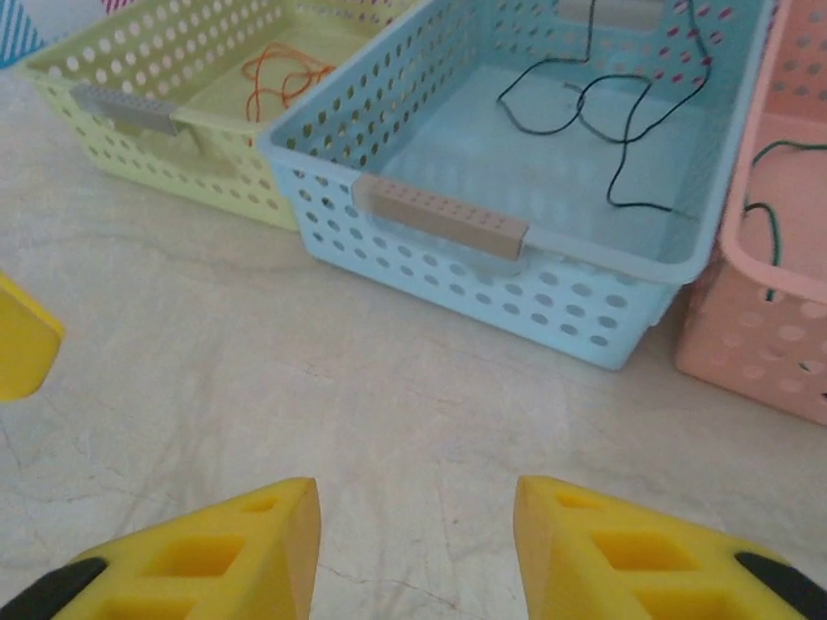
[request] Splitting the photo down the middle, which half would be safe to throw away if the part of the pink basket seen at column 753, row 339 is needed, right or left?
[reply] left
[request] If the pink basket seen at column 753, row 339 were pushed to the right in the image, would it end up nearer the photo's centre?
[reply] no
